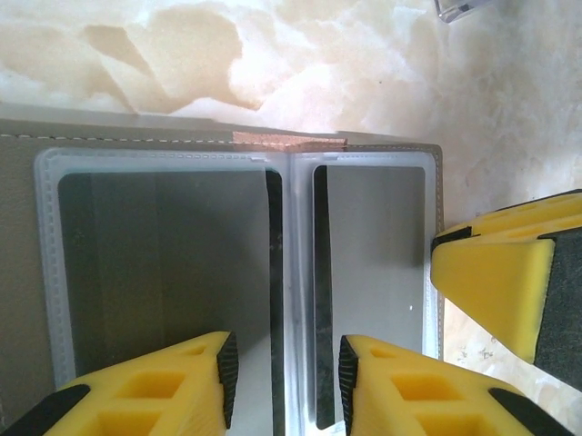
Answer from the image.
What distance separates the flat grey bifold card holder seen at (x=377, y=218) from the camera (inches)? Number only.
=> 5.2
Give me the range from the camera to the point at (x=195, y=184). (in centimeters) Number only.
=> 9.5
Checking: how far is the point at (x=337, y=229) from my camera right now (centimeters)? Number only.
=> 12.2
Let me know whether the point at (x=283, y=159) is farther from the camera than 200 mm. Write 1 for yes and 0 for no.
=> 0
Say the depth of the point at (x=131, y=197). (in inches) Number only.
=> 3.4
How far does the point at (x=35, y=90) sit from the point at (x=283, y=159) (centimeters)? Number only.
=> 6.4
